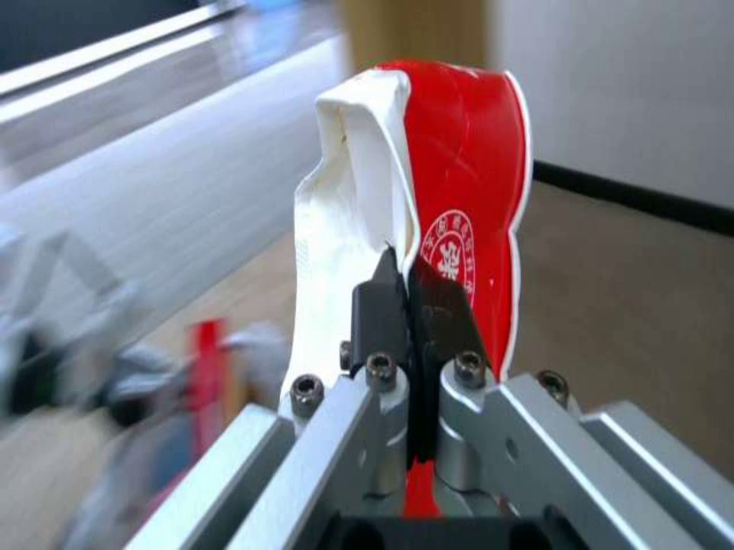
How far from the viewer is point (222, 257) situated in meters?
1.315

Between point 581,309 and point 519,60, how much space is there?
0.584 metres

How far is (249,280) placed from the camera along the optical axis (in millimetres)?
1098

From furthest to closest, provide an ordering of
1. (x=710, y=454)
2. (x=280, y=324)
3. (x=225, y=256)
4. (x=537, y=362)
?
(x=225, y=256), (x=280, y=324), (x=537, y=362), (x=710, y=454)

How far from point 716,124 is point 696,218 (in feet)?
0.543

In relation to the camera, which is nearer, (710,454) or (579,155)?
(710,454)

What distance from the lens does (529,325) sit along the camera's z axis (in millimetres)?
806

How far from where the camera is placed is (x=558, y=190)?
1.109 metres

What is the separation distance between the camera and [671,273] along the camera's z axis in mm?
807

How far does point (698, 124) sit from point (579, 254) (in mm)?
315

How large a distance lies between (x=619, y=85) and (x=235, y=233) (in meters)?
1.252

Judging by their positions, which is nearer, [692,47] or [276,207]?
[692,47]

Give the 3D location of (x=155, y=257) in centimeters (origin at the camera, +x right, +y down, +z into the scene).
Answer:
(-80.3, -4.9, 139.6)

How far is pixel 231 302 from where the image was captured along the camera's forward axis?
104.9cm

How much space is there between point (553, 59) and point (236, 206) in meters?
1.194

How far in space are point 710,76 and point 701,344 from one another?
1.409ft

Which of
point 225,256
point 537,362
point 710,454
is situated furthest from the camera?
point 225,256

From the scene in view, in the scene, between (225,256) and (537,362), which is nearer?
(537,362)

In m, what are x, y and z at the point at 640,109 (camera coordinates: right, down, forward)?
(0.657, -0.300, 0.886)

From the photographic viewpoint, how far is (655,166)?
90.5 cm

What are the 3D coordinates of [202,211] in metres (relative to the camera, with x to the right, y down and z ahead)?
(-0.700, -0.200, 1.563)

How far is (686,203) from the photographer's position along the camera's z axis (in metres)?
0.878

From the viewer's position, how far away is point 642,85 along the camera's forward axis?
0.863 metres
